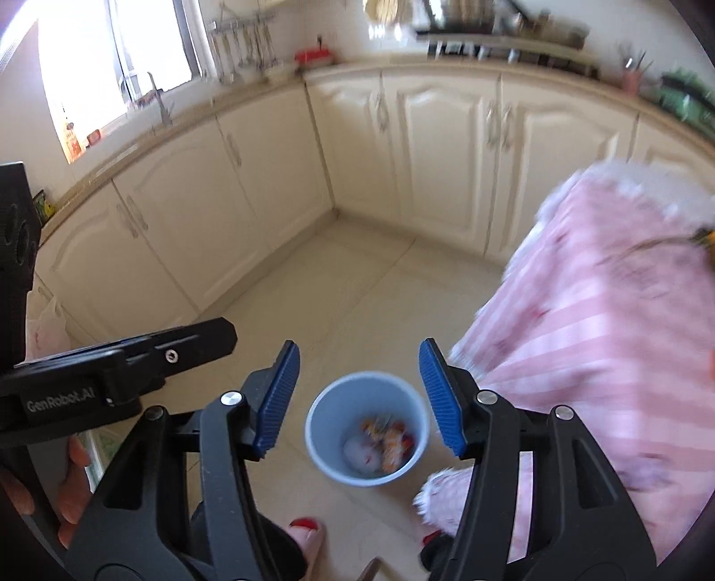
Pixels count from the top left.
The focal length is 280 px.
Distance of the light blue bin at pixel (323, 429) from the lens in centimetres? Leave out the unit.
55.4

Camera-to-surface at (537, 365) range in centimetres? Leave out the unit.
14.3

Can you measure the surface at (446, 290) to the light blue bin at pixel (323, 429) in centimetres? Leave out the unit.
69.4

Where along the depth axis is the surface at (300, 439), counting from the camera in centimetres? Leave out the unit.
70.6

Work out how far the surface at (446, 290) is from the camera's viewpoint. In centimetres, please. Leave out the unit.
102.6

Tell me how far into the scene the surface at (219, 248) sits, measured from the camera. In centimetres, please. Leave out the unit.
101.0

